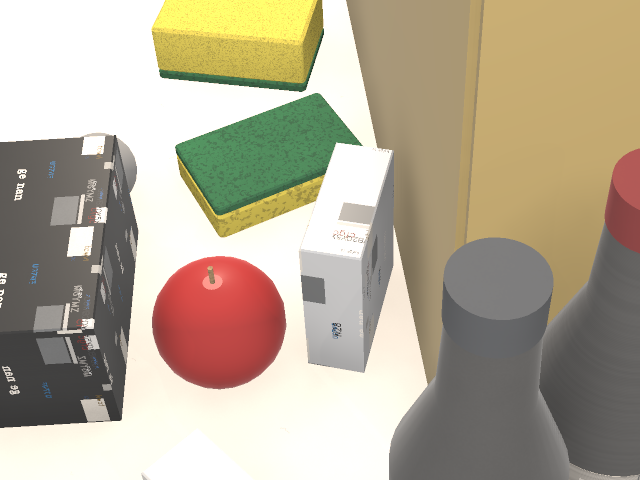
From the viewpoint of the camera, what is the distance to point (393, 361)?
583 mm

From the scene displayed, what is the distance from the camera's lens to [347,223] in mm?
530

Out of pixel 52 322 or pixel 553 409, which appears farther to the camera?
pixel 52 322

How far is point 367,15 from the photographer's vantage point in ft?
2.18

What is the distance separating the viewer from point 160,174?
2.242 feet

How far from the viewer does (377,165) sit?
1.821ft

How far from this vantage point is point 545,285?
31.2cm

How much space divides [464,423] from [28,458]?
0.930ft

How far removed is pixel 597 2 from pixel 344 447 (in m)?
0.27

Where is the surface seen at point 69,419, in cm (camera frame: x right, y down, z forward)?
(-12.3, 8.8, 56.2)

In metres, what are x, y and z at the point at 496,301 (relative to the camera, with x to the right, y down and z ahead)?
(0.048, 0.017, 0.309)

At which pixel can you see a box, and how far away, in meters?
(348, 256), 0.516 meters

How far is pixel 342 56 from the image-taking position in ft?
2.47

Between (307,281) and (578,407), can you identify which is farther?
(307,281)

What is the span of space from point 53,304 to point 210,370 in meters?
0.08

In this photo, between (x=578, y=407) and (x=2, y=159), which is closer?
(x=578, y=407)

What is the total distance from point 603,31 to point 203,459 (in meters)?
0.26

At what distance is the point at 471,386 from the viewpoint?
1.083ft
